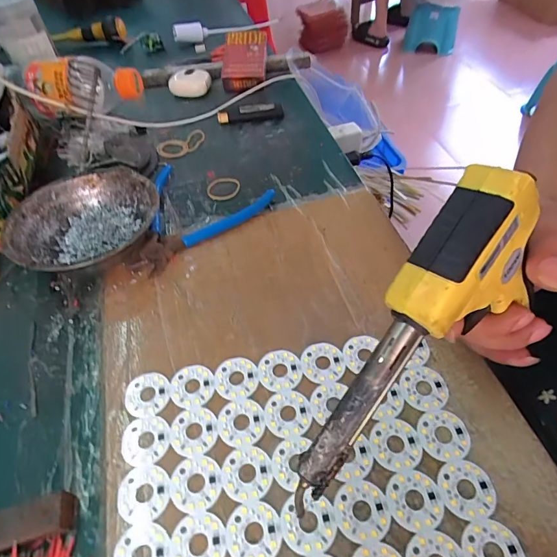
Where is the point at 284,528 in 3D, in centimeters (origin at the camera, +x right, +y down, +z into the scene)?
(0.3, 13.8, 22.0)

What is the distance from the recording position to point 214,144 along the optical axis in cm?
47.5

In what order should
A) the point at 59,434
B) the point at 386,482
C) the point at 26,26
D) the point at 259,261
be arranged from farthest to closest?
the point at 26,26, the point at 259,261, the point at 59,434, the point at 386,482

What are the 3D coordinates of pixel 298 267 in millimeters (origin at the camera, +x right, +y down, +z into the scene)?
(17, -10, 338)

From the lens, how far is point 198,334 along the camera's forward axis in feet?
0.986

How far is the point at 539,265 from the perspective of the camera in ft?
0.663

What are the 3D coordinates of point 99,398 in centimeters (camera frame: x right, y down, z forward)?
(-12.5, 8.4, 27.6)

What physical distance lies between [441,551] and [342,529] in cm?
5.2

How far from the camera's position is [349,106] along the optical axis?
0.638m

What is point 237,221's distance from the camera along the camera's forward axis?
0.370 metres

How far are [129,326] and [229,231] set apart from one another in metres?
0.124

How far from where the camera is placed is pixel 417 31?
2426mm

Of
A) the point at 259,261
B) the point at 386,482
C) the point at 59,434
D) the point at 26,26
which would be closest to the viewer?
the point at 386,482

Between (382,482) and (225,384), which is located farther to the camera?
(225,384)

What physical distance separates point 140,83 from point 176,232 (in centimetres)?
20.3

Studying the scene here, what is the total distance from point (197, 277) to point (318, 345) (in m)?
0.120

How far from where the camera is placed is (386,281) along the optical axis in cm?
32.2

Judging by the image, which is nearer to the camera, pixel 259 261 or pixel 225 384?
pixel 225 384

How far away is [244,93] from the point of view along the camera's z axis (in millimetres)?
517

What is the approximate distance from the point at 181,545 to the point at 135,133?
17.41 inches

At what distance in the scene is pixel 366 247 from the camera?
0.349 meters

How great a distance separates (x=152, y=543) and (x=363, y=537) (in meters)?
0.116

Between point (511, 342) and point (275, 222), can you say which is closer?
point (511, 342)
